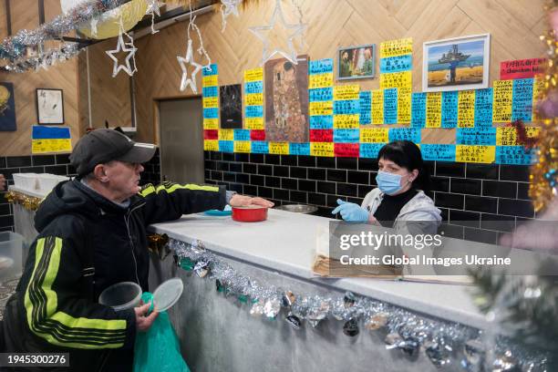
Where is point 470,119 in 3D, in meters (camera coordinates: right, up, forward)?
(1.31, 0.45, 2.99)

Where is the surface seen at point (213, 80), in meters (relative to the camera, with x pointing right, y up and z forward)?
(-0.73, 1.18, 4.90)

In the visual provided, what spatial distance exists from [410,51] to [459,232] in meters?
1.36

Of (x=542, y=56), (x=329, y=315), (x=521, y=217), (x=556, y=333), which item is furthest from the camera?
(x=521, y=217)

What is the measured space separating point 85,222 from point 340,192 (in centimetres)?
253

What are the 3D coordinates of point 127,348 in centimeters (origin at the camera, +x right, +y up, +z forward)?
(-57, -61, 164)

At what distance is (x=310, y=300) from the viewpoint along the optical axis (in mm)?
1438

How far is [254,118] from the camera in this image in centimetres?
452

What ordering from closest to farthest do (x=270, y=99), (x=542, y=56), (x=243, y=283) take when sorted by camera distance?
(x=542, y=56), (x=243, y=283), (x=270, y=99)

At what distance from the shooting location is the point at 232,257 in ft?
5.78

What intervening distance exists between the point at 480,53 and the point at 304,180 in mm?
1845

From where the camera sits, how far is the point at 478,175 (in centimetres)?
298

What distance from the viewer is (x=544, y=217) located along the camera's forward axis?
80 cm

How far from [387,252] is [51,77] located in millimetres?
4311

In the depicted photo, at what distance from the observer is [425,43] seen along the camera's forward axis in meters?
3.13

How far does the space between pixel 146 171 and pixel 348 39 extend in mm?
3624

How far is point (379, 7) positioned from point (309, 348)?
2808 mm

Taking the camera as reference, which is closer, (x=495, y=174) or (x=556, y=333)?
(x=556, y=333)

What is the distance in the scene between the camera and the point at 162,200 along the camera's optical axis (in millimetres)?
2178

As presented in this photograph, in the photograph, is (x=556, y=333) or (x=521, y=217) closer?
(x=556, y=333)

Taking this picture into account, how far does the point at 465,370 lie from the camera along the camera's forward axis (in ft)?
3.52

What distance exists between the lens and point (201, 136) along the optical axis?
17.3 ft

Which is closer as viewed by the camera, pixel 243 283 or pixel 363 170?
pixel 243 283
